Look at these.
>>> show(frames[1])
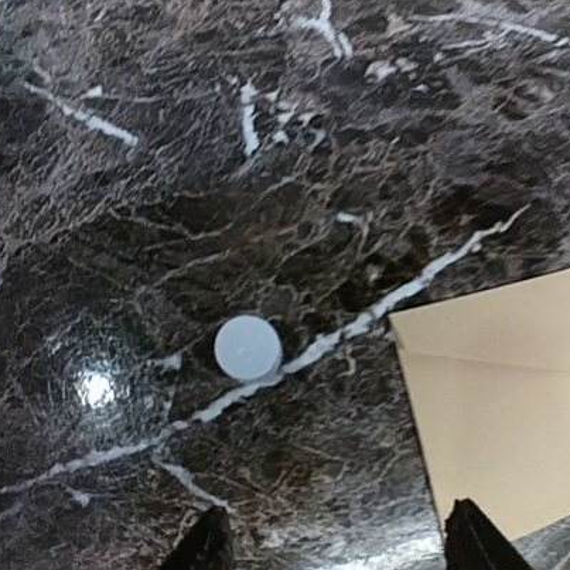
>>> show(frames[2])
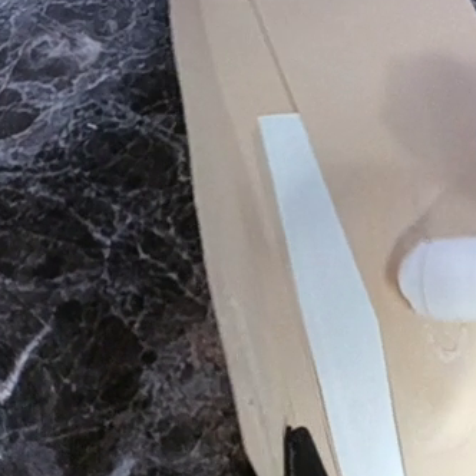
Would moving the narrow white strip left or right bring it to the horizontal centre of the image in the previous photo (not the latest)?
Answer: Right
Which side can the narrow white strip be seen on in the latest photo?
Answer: Right
